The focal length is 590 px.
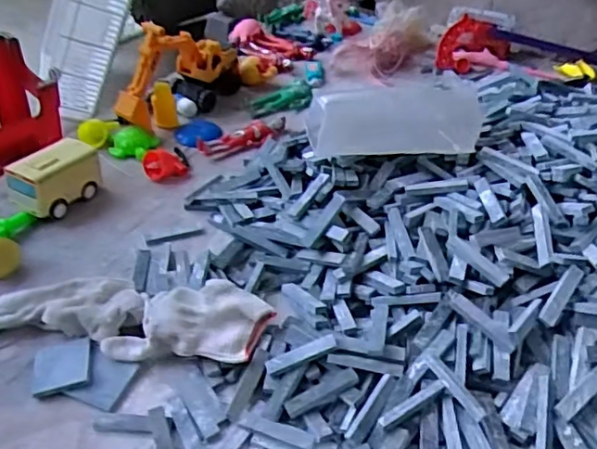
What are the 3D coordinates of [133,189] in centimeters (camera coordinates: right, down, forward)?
(-18.7, -4.0, 67.5)

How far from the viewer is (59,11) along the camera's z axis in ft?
3.903

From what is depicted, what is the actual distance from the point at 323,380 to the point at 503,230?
0.733 feet

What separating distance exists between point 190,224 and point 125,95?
0.191 m

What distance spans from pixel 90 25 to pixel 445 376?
1.056m

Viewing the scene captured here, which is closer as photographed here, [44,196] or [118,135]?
[44,196]

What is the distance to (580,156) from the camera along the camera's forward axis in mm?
602

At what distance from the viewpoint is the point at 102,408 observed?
47.9 cm

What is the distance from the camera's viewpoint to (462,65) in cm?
87.5

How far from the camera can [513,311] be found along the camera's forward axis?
1.713 ft

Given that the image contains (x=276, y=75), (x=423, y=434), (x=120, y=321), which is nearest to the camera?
(x=423, y=434)

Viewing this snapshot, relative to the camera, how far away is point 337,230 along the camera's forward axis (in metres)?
0.571

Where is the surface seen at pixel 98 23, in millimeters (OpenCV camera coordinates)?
(-409, -411, 1216)

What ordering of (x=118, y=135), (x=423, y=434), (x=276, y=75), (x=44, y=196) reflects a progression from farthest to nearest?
(x=276, y=75) → (x=118, y=135) → (x=44, y=196) → (x=423, y=434)

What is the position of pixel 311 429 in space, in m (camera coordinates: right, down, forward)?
(0.011, 0.162, 0.467)

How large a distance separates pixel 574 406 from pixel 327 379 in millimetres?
193

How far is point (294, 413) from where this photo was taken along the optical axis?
1.539 ft

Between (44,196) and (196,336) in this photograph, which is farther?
(44,196)

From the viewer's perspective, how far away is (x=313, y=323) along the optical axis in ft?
1.729

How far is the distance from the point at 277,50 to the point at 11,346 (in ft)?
1.894

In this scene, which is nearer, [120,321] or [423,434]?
[423,434]

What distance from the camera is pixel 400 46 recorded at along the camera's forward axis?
2.889 feet

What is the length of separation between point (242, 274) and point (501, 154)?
293 mm
